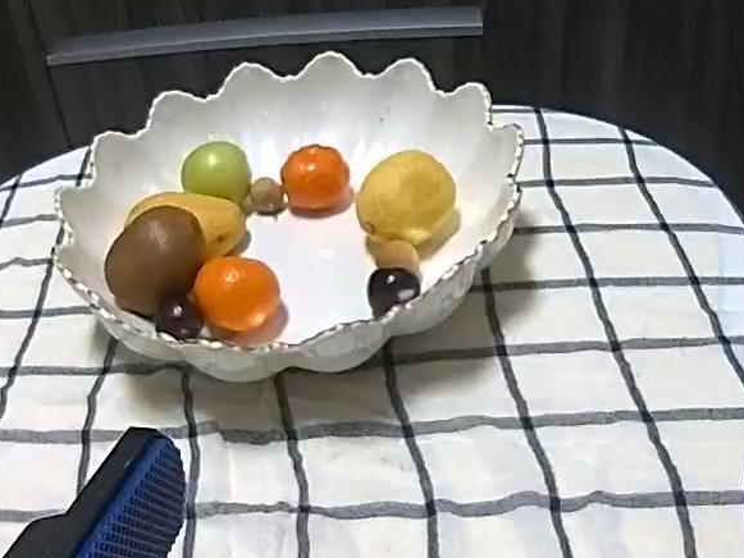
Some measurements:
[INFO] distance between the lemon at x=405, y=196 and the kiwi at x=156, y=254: 14.5 cm
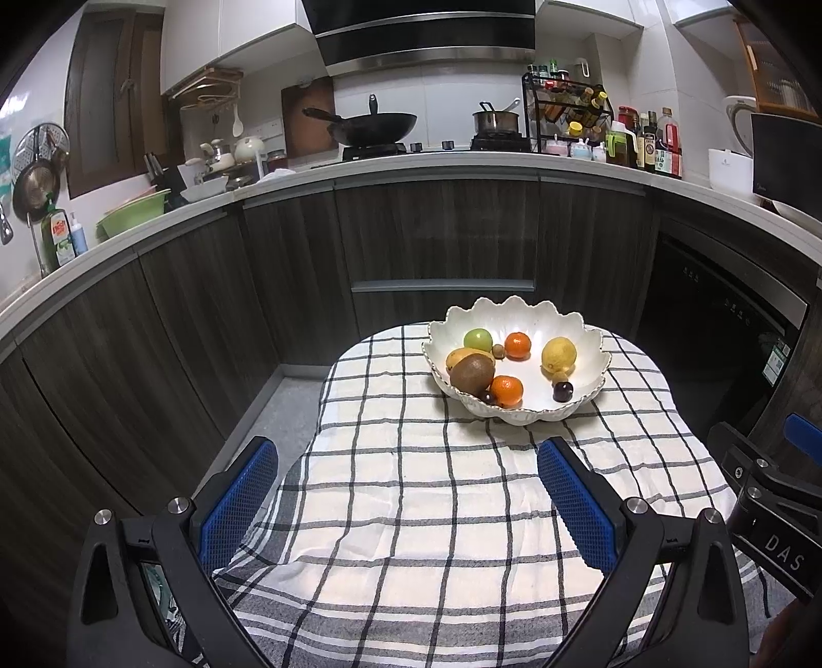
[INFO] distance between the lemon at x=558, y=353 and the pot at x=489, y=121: 88.1 cm
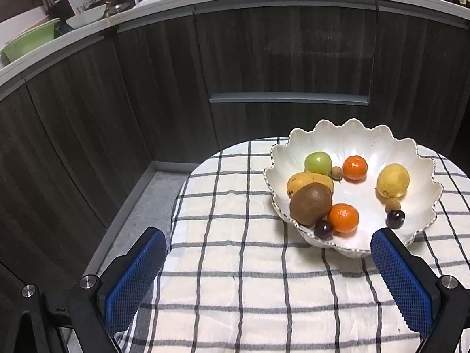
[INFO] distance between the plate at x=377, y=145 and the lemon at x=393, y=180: 11.6 cm
